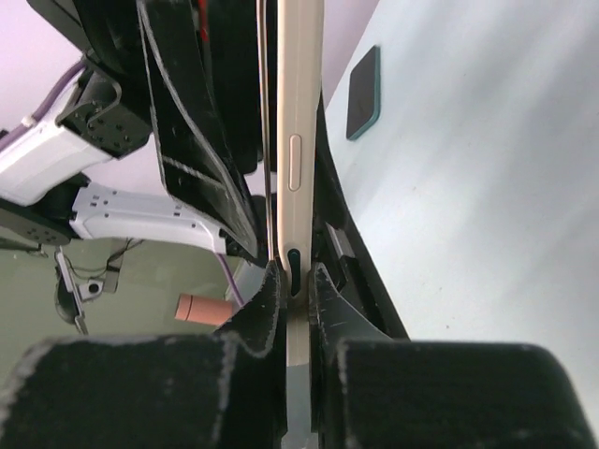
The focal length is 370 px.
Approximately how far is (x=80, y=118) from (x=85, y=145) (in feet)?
0.119

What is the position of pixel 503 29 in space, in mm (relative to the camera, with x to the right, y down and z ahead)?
(186, -184, 337)

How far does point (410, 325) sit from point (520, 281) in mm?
119

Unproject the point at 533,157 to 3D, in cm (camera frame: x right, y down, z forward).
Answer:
(17.4, -5.3, 27.5)

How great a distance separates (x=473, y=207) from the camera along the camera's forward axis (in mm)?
317

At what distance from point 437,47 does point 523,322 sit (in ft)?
1.071

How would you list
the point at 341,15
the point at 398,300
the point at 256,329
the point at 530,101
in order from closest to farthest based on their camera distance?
1. the point at 256,329
2. the point at 530,101
3. the point at 398,300
4. the point at 341,15

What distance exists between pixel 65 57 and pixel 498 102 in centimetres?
67.7

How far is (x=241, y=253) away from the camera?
0.495 metres

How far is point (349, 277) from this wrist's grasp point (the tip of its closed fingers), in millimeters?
329

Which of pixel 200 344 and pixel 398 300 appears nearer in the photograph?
pixel 200 344

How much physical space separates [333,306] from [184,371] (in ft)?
0.218

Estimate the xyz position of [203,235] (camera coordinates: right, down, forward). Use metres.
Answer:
(-0.132, 0.011, 0.482)

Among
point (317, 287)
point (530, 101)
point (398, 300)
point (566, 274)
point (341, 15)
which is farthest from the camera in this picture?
point (341, 15)

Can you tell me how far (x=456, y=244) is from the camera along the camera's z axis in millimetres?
324

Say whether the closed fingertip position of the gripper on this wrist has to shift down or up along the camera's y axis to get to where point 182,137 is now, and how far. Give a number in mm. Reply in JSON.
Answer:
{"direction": "up", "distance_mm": 65}

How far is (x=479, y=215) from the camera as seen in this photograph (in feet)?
1.010

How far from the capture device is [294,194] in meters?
0.115

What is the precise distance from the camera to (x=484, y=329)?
276 mm

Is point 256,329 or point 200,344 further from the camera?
point 256,329

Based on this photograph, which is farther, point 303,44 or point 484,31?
point 484,31

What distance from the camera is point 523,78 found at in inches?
11.91

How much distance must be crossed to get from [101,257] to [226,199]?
833mm

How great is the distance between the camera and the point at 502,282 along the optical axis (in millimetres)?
273

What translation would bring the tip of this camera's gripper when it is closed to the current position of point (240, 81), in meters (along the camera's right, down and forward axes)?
(-0.034, -0.098, 0.054)

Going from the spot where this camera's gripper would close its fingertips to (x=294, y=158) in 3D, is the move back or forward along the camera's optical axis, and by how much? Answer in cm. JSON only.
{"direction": "back", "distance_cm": 4.0}

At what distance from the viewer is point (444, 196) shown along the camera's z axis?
353 mm
